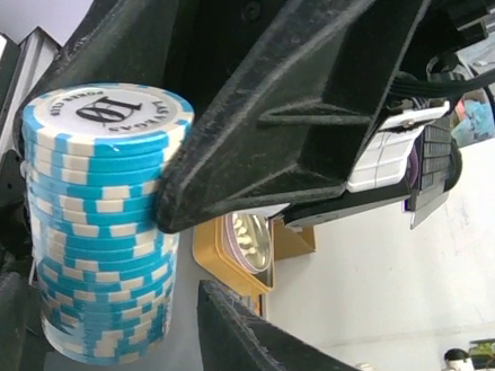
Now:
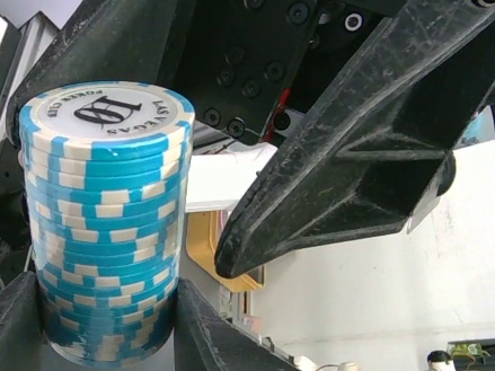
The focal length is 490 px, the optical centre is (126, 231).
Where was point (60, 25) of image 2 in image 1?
[61, 41]
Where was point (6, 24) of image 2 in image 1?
[5, 40]
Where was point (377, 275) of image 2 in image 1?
[393, 276]
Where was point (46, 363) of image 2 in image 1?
out of view
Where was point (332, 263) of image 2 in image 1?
[346, 265]
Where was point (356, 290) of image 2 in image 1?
[373, 291]
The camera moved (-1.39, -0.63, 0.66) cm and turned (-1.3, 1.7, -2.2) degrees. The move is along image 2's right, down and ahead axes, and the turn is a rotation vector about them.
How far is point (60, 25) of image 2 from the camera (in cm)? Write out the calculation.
Match in image 1: (61, 41)
Lens distortion: small
Without the rotation = (61, 41) rotated by (1.3, -1.7, 2.2) degrees = (53, 25)
Disparity in x = 53 − 60 = -7 px, too small to triangulate
Estimated depth ≈ 67.6 cm
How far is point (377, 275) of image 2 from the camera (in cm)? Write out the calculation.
Match in image 1: (393, 276)
Lens distortion: small
Without the rotation = (393, 276) rotated by (1.3, -1.7, 2.2) degrees = (372, 274)
Disparity in x = 372 − 377 = -5 px, too small to triangulate
Estimated depth ≈ 205.1 cm
